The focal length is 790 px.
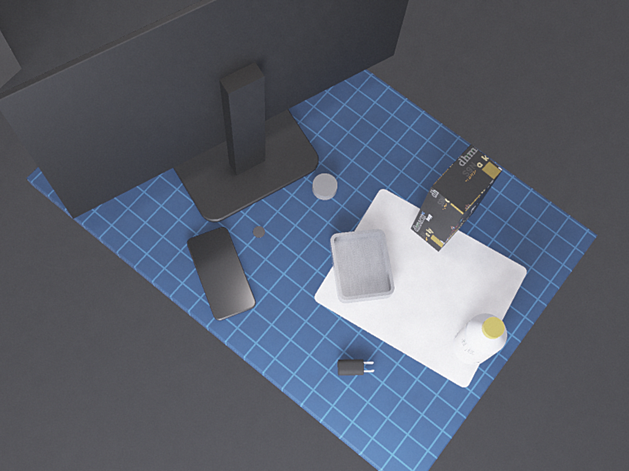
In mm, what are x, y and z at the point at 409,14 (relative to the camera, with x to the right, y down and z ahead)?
(294, -686, 2449)

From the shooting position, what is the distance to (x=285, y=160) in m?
1.315

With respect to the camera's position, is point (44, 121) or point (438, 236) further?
point (438, 236)

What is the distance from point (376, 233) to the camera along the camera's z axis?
1.274m

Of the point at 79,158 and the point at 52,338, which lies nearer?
the point at 79,158

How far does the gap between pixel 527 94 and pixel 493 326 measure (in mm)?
1435

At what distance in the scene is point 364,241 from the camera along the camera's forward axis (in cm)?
128.2

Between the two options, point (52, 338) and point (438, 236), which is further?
point (52, 338)

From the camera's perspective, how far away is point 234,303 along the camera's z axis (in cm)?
123.1

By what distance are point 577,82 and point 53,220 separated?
1589 millimetres

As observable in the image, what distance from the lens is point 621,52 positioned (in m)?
2.443

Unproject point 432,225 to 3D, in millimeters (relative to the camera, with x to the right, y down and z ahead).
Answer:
(182, -15, 1225)

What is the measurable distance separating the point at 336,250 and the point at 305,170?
0.477ft

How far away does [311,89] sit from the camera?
1.237 metres

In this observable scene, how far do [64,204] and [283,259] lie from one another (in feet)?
1.142

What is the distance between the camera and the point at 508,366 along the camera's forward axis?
209.8 cm

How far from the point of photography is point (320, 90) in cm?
126.0

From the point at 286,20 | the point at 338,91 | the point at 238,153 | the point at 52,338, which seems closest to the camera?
the point at 286,20

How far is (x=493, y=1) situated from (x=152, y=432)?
164.4 centimetres

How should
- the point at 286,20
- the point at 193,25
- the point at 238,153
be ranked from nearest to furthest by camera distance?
the point at 193,25
the point at 286,20
the point at 238,153

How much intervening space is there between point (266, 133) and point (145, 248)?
0.277m

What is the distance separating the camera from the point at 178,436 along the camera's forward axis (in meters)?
1.994

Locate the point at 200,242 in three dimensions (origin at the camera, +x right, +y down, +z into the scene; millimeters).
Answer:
(-181, 11, 1261)
